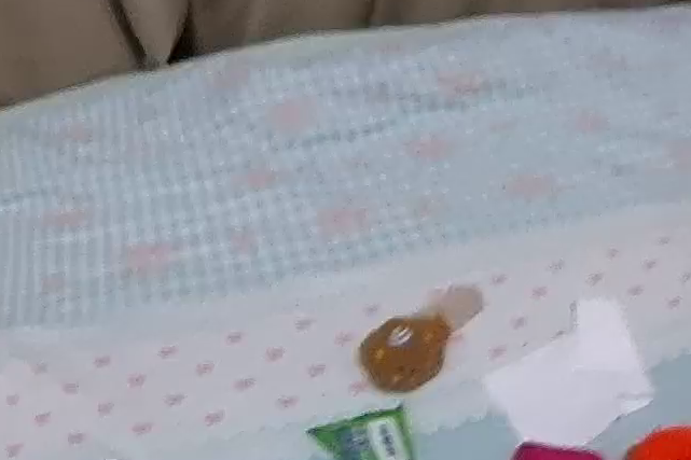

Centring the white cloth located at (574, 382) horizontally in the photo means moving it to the left.
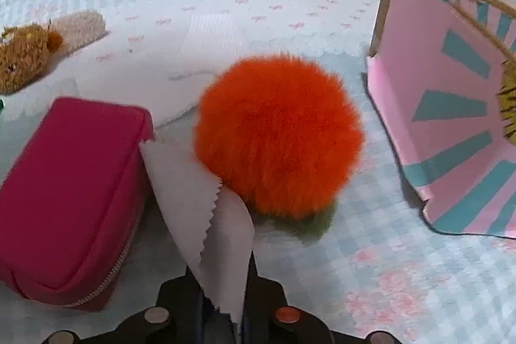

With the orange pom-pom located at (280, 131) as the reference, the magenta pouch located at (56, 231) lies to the left in the picture.
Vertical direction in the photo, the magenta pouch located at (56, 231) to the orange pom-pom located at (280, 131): up.
